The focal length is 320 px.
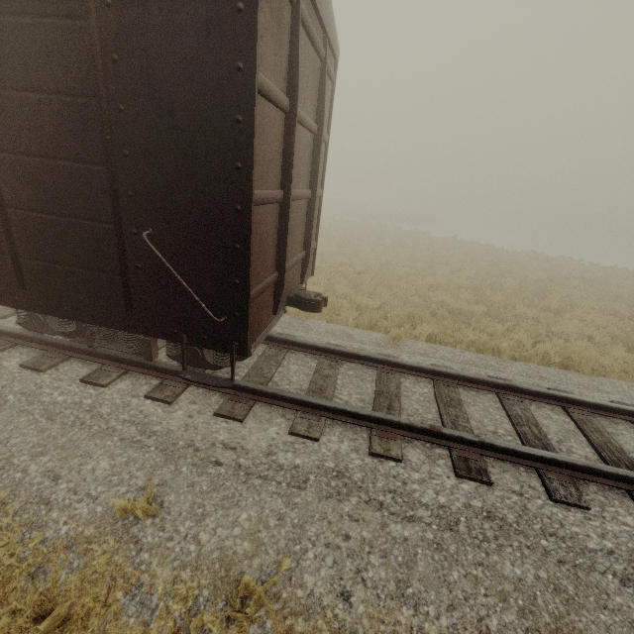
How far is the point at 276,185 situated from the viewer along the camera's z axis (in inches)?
134

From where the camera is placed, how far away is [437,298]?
10.1 meters

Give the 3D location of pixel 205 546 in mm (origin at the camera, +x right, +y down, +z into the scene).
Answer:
(-985, 2028, 2803)

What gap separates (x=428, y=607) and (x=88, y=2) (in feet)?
17.6

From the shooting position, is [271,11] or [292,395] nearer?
[271,11]

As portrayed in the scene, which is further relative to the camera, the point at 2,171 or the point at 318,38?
the point at 318,38

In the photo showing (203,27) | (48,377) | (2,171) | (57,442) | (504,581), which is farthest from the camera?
(48,377)

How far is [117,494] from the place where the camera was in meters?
3.12

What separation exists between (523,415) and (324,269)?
30.8 ft

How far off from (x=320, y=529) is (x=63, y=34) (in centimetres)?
476

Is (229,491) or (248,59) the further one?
(229,491)

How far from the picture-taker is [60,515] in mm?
2928

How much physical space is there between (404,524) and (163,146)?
417 cm

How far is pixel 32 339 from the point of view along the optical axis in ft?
16.1

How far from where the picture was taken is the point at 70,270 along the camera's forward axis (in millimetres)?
3346

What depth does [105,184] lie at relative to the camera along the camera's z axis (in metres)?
2.91

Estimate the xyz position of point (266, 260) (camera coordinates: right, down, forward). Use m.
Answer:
(-0.56, -0.63, 3.53)

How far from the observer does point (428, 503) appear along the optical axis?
3320mm

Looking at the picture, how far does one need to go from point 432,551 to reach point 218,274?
3.29 metres

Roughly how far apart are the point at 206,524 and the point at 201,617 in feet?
2.11

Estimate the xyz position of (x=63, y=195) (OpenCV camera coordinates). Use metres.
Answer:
(-2.42, -1.16, 3.03)

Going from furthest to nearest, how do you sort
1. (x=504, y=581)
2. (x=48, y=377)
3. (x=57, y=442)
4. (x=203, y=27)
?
(x=48, y=377) → (x=57, y=442) → (x=504, y=581) → (x=203, y=27)
